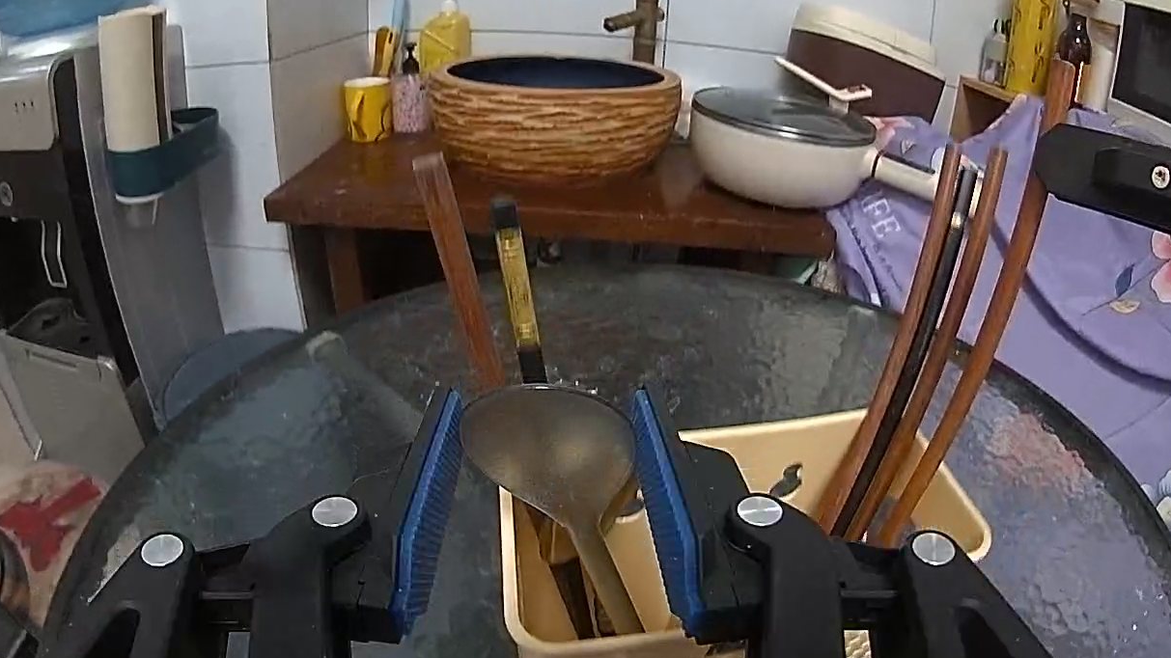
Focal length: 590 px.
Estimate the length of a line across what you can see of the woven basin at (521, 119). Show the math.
Real size ≈ 34.2 cm
Opposite edges: (433, 120), (675, 120)
Apparent size = 675 - 433 = 242 px
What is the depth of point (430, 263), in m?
1.048
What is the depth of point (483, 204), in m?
0.768
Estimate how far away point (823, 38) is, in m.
0.873
